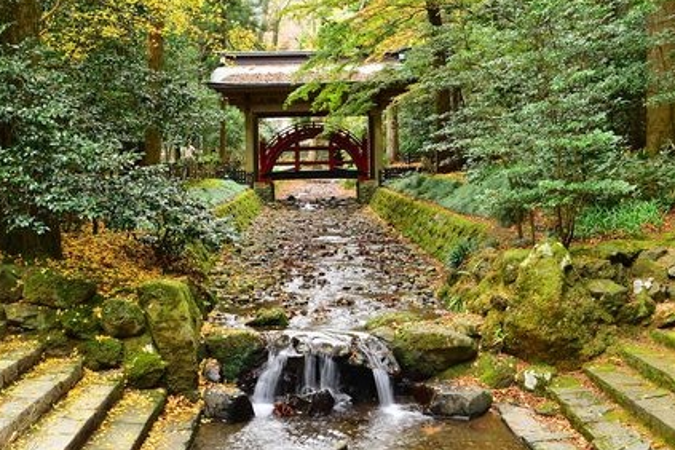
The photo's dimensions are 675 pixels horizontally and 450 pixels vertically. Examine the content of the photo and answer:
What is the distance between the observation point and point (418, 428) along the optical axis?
6956 millimetres

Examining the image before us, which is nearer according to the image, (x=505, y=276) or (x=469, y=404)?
(x=469, y=404)

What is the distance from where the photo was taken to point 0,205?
7408 mm

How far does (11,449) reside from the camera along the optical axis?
4.94 m

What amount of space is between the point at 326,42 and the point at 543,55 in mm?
5142

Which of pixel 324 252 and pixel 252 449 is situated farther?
pixel 324 252

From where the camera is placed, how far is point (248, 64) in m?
23.4

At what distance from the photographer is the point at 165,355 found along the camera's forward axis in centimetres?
728

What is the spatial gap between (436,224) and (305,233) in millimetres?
5157

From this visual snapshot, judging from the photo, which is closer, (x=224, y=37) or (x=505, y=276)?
(x=505, y=276)

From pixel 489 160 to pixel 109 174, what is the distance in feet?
17.4

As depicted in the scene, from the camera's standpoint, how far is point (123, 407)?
6.51m

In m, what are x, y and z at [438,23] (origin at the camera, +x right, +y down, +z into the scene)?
(1.95, -3.95, 14.08)

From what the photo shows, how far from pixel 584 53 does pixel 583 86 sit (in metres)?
0.43

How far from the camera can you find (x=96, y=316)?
7252mm

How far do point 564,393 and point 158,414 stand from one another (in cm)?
387

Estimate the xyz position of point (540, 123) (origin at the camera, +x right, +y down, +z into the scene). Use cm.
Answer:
(238, -120, 855)

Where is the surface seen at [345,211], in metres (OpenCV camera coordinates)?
(0.25, -0.47, 24.35)

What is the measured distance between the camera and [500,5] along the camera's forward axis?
9578 mm

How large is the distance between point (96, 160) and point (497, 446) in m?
4.71

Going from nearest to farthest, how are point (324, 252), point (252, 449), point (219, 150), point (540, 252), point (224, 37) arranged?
point (252, 449)
point (540, 252)
point (324, 252)
point (224, 37)
point (219, 150)

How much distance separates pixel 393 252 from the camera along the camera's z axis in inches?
597

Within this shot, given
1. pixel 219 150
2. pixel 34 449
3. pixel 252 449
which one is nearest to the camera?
pixel 34 449
